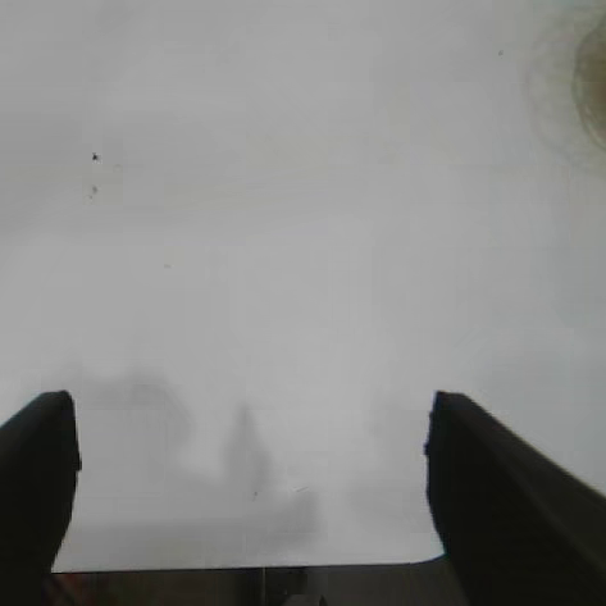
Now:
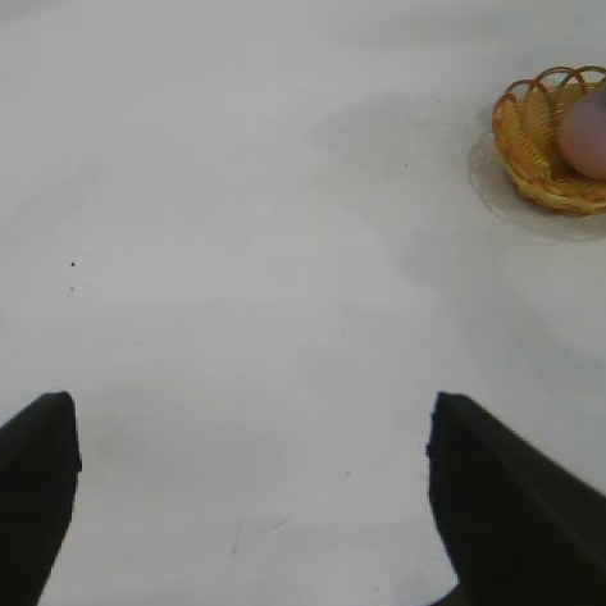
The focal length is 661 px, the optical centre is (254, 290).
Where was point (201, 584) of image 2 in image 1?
[220, 525]
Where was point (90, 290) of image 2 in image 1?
[118, 192]
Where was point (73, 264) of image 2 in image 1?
[96, 157]
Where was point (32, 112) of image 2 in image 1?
out of view
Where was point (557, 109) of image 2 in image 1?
out of view
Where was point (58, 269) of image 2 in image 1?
[80, 162]
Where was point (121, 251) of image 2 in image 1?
[153, 145]
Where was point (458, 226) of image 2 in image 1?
[544, 150]
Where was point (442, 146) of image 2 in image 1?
[549, 31]
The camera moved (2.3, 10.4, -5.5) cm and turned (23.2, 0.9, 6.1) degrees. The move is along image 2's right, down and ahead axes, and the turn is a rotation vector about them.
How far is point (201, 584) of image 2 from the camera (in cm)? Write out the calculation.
Same point in image 1: (220, 525)
Lens distortion: small
Without the rotation = (220, 525) rotated by (-23.2, -0.9, -6.1) degrees = (248, 905)
Shift in y = 905 - 584 = 321 px
Pixels from centre = 905 - 290 = 615 px
Depth = (focal length * move down - pixels from centre * move ahead) / shift = (661 * 10.4 - 615 * (-5.5)) / 321 = (6874.4 - (-3382.5)) / 321 = 10256.9 / 321 = 32.0 cm
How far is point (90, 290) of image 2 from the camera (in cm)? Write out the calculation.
Same point in image 1: (118, 192)
Lens distortion: small
Without the rotation = (118, 192) rotated by (-23.2, -0.9, -6.1) degrees = (108, 480)
Shift in y = 480 - 290 = 190 px
Pixels from centre = 480 - 290 = 190 px
Depth = (focal length * move down - pixels from centre * move ahead) / shift = (661 * 10.4 - 190 * (-5.5)) / 190 = (6874.4 - (-1045)) / 190 = 7919.4 / 190 = 41.7 cm
